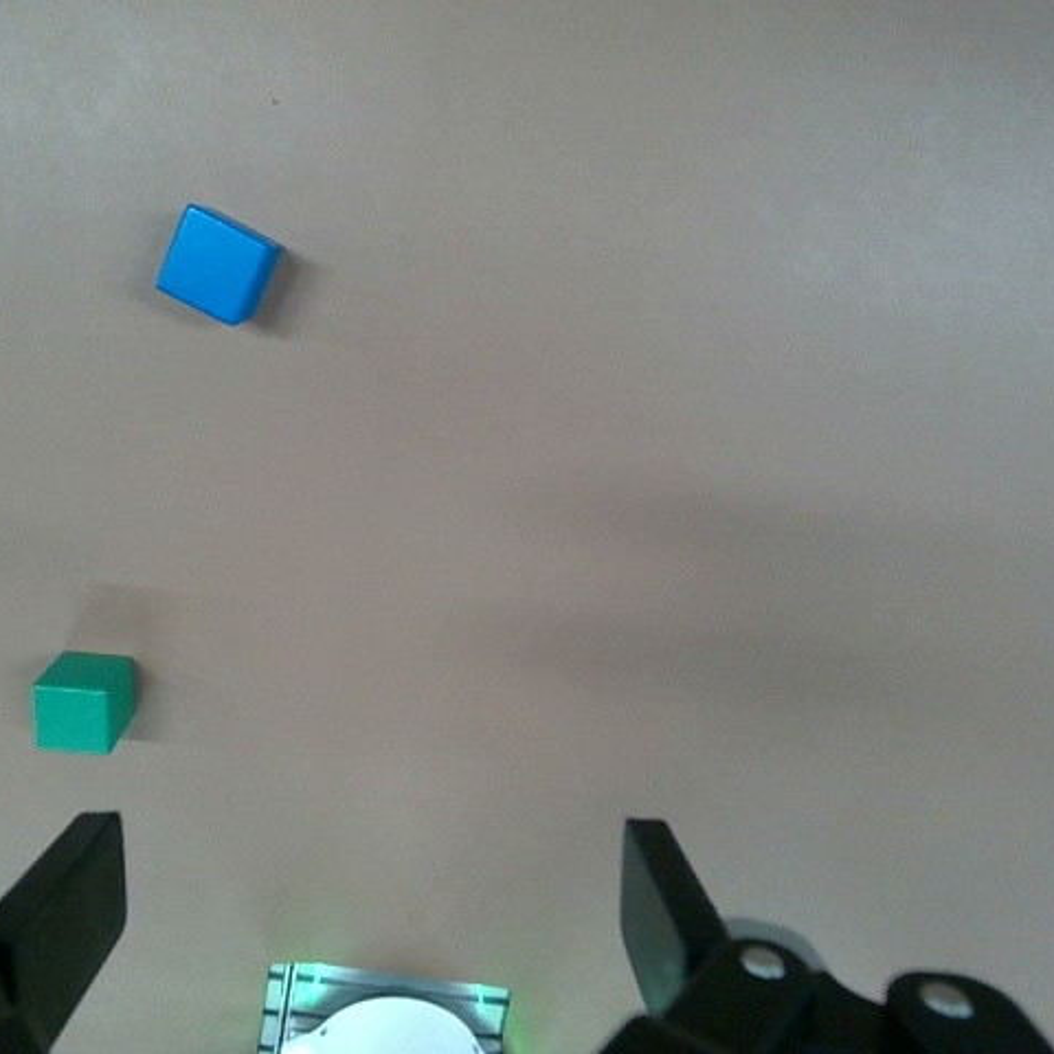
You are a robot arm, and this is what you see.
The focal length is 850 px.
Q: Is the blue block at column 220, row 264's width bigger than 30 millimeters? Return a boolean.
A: true
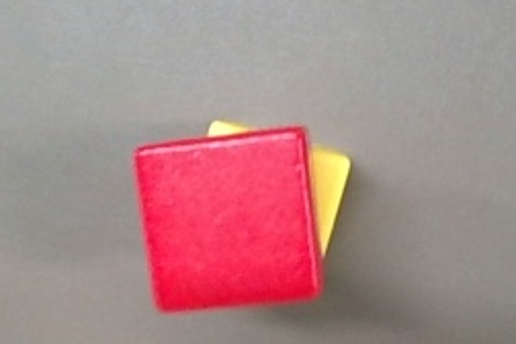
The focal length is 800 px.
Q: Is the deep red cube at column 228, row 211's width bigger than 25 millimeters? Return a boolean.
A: true
